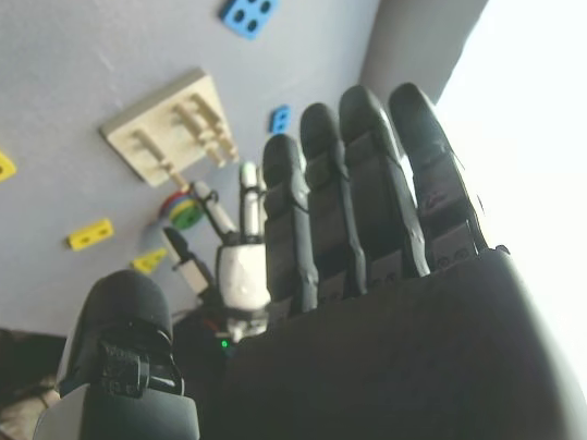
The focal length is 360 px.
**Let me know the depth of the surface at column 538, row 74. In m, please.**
Somewhere near 0.363 metres.

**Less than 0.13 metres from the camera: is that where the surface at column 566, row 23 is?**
no

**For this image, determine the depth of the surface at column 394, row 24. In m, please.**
0.464 metres or so.

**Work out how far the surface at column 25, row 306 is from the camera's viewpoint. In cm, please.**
Roughly 41.7 centimetres.

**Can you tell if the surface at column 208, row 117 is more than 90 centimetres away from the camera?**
no

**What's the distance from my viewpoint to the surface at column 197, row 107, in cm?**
The surface at column 197, row 107 sits about 35.3 centimetres away.

